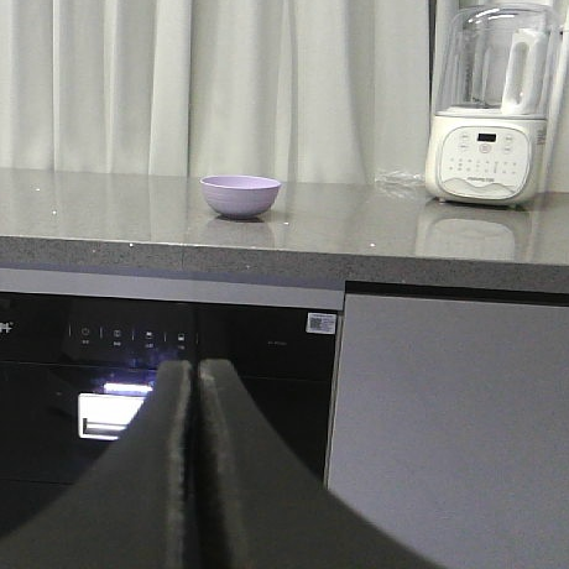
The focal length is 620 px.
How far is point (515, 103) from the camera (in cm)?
114.5
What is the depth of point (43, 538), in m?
0.063
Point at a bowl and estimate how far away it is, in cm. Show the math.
Pixel: (238, 197)
Edges: (204, 197), (275, 197)
Apparent size = 275 - 204 = 71 px
Real size ≈ 11.3 cm
Distance = focal length × real size / apparent size = 620 × 11.3 / 71 = 98.7 cm
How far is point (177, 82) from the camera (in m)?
1.397
